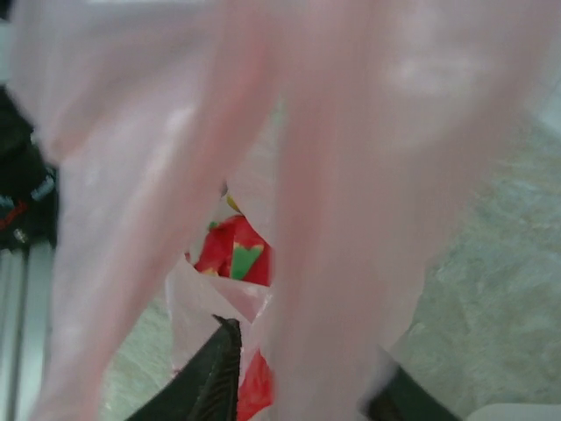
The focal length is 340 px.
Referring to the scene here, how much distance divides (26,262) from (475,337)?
493 mm

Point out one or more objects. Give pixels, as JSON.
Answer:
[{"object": "red strawberry", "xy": [232, 250]}, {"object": "bag", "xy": [351, 218]}]

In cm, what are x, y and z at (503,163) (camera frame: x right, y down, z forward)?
(31.9, -6.9, 49.4)

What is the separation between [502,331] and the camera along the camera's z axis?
34.0 cm

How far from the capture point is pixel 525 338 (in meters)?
0.33

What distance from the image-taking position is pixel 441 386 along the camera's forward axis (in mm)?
308

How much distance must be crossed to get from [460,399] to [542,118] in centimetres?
51.1

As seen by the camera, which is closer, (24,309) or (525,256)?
(24,309)

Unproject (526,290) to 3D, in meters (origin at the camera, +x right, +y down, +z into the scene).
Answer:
(0.263, 0.086, 0.367)

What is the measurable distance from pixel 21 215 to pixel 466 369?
53.0cm

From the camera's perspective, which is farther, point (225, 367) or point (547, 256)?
point (547, 256)

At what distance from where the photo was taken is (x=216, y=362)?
0.07 m

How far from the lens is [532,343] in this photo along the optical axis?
332mm

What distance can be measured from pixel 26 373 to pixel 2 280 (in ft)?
0.40

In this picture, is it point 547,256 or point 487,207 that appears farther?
point 487,207

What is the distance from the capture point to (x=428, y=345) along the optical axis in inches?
13.05

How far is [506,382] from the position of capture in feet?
1.02

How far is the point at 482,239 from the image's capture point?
0.41 meters
